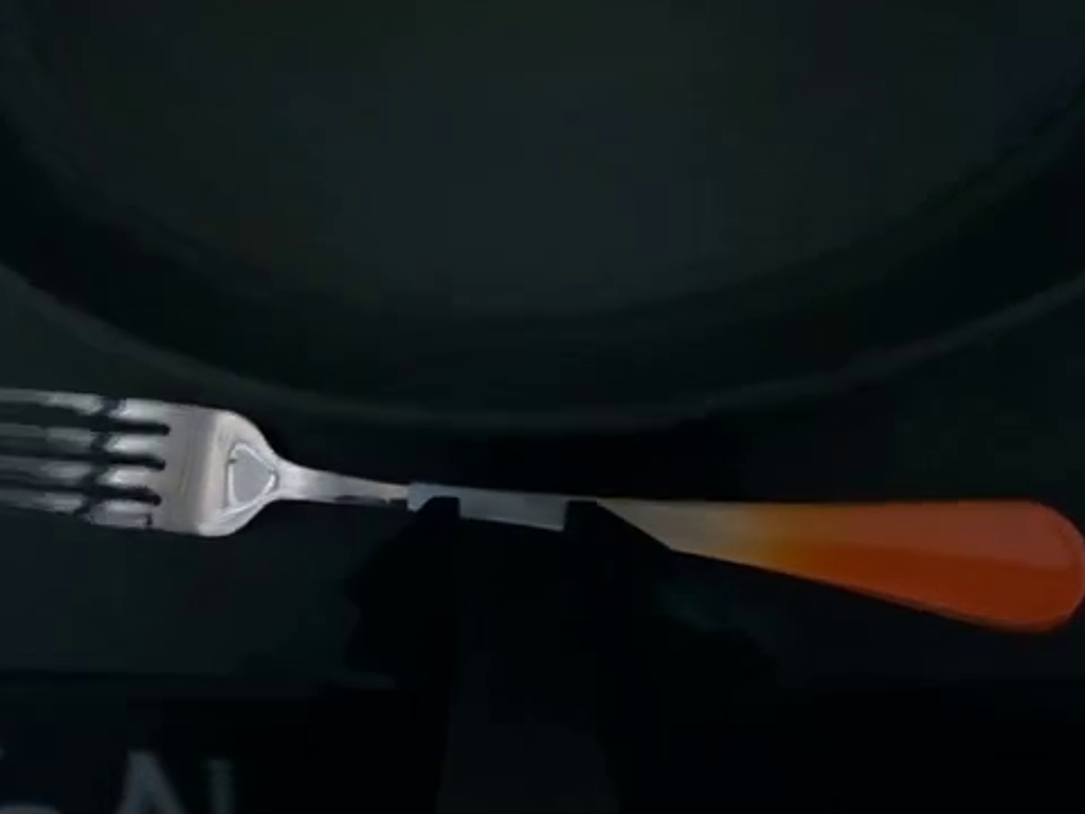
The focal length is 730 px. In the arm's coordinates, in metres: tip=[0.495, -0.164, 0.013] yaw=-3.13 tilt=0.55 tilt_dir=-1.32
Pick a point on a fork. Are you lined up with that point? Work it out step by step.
Fork: at (498, 503)
Where the gripper would land: (525, 541)
Gap right in the image ≈ -0.004 m
Gap up in the image ≈ 0.006 m
Image right, in the arm's axes = (cos(yaw), sin(yaw)) = (cos(-3.13), sin(-3.13)) = (-1.000, -0.012)
Image up, in the arm's axes = (-sin(yaw), cos(yaw)) = (0.012, -1.000)
Move = gap right * image right + gap up * image up = -0.004 * (-1.000, -0.012) + 0.006 * (0.012, -1.000) = (0.004, -0.006) m
Target = tip + move = (0.495, -0.164) + (0.004, -0.006) = (0.499, -0.170) m
Length of the move = sqrt(0.004^2 + (-0.006)^2) = 0.007 m
Lined up (within 0.02 m)? 0.007 < 0.02, so yes
